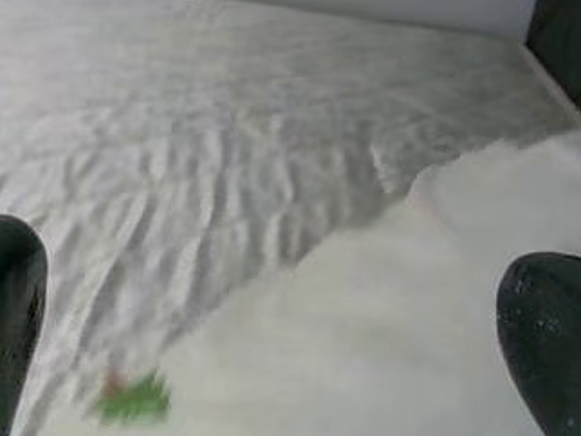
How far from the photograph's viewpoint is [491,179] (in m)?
0.540

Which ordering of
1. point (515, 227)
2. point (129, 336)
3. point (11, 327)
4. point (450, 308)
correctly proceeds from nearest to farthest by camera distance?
1. point (11, 327)
2. point (450, 308)
3. point (515, 227)
4. point (129, 336)

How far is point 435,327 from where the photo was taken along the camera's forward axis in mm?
362

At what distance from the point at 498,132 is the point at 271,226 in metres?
0.422

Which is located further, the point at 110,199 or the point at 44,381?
the point at 110,199

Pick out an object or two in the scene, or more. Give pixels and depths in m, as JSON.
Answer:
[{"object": "small green scrap", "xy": [132, 400], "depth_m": 0.341}]

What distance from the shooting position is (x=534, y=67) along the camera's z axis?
123.1 centimetres

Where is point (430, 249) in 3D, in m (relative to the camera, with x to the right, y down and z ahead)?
(0.080, 0.018, 0.433)

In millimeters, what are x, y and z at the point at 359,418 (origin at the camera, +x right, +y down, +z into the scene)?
(29, 84, 311)

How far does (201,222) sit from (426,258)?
32.2 centimetres

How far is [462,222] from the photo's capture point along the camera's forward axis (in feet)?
1.536

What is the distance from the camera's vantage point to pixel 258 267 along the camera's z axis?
0.653 metres

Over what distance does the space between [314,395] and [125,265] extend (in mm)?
335

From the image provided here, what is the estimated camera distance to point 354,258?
42.9cm

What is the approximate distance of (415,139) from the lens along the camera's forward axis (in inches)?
36.70

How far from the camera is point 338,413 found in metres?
0.314

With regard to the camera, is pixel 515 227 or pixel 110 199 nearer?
pixel 515 227

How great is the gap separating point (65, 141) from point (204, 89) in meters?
0.236
